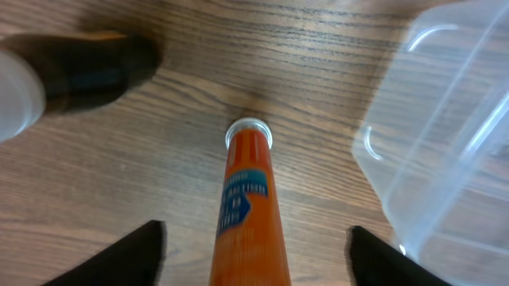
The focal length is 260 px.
Sideways bump of the white cap at (21,87) with the gripper: leading edge is right or left, camera view?
=> left
With x increasing to the right across the image, is the x-coordinate of the small dark bottle at (67,72) less than that of the orange tube?
=> yes
Knock the orange tube into the small dark bottle at (67,72): which way does the small dark bottle at (67,72) go on camera, left or right?
=> left
